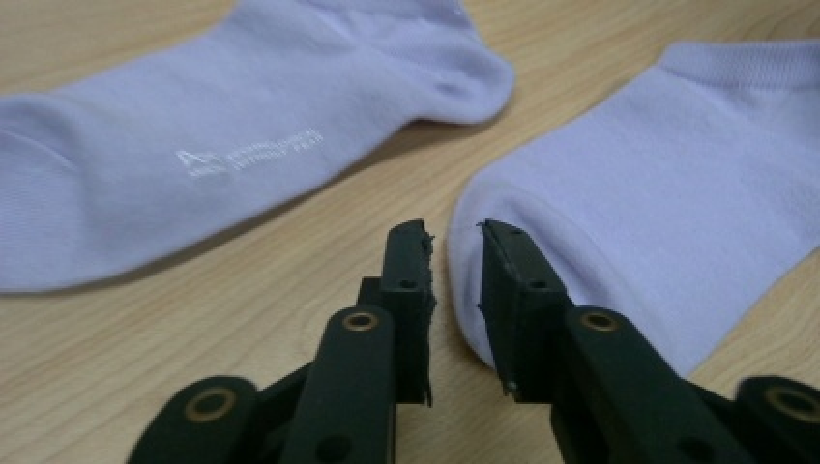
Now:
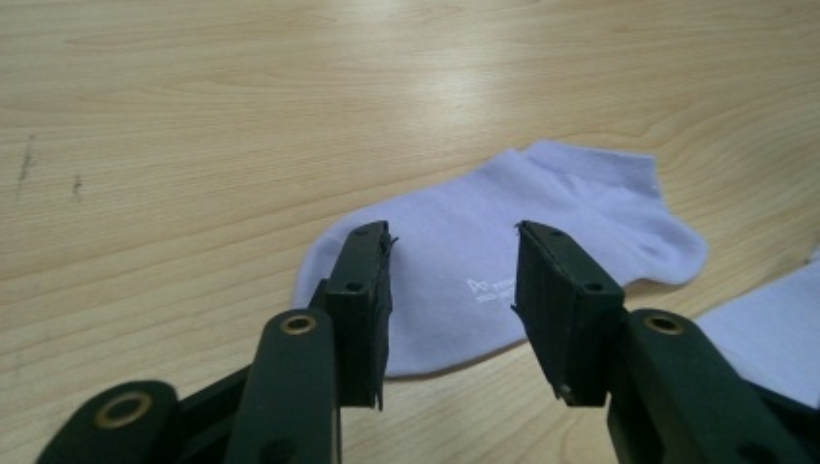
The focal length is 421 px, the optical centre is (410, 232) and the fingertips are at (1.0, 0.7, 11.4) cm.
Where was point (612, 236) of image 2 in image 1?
[396, 78]
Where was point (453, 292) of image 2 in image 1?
[153, 170]
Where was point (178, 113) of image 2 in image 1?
out of view
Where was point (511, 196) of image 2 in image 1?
[269, 46]
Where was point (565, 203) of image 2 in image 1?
[337, 45]
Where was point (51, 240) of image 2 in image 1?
out of view
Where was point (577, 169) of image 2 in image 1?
[360, 3]
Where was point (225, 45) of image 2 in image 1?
out of view
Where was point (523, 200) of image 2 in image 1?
[283, 49]
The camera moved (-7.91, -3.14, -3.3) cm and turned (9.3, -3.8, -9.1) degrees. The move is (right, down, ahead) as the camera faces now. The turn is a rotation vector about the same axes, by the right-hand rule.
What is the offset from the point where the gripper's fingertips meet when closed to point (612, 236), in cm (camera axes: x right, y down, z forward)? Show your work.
Same point in image 1: (396, 78)
Lens distortion: small
Corrected for the turn = (396, 78) rotated by (-9.3, 3.8, 9.1) degrees = (442, 153)
Parallax in x = 442 - 612 = -170 px
Pixels from centre = 442 - 410 = 32 px
Depth = (focal length × move right - pixels from centre × move ahead) / parallax = (421 × (-7.91) - 32 × (-3.3)) / (-170) = (-3330.11 - (-105.6)) / (-170) = -3224.51 / (-170) = 19.0 cm
Right of the camera = (x - centre x) × depth / focal length = (612 - 410) × 19.0 / 421 = 9.1 cm
Down from the camera = (y - centre y) × depth / focal length = (236 - 232) × 19.0 / 421 = 0.2 cm
From the fingertips = (right, down, depth) - fingertips = (9.1, 0.2, 19.0) - (1.0, 0.7, 11.4) = (8.1, -0.5, 7.6) cm
Would the fingertips close on that exact spot? no
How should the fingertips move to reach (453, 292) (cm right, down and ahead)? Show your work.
Same point in image 1: (153, 170)
Lens distortion: small
Corrected for the turn = (153, 170) rotated by (-9.3, 3.8, 9.1) degrees = (201, 204)
Parallax in x = 201 - 453 = -252 px
Pixels from centre = 201 - 410 = -209 px
Depth = (focal length × move right - pixels from centre × move ahead) / parallax = (421 × (-7.91) - (-209) × (-3.3)) / (-252) = (-3330.11 - 689.7) / (-252) = -4019.81 / (-252) = 16.0 cm
Right of the camera = (x - centre x) × depth / focal length = (453 - 410) × 16.0 / 421 = 1.6 cm
Down from the camera = (y - centre y) × depth / focal length = (292 - 232) × 16.0 / 421 = 2.3 cm
From the fingertips = (right, down, depth) - fingertips = (1.6, 2.3, 16.0) - (1.0, 0.7, 11.4) = (0.6, 1.6, 4.6) cm
Would the fingertips close on that exact spot? no
